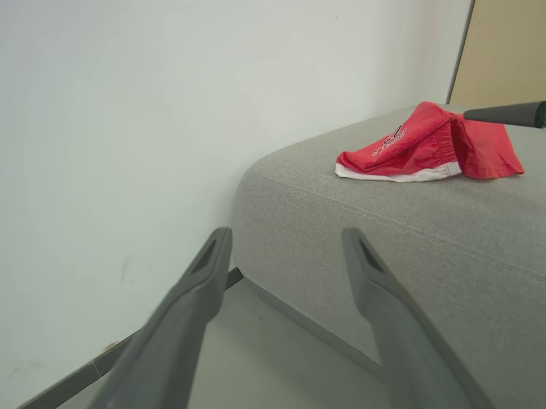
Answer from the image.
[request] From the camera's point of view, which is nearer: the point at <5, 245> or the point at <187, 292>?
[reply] The point at <187, 292>.
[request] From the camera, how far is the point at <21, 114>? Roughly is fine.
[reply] 31 cm.
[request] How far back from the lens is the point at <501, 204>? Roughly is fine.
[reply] 32 cm.
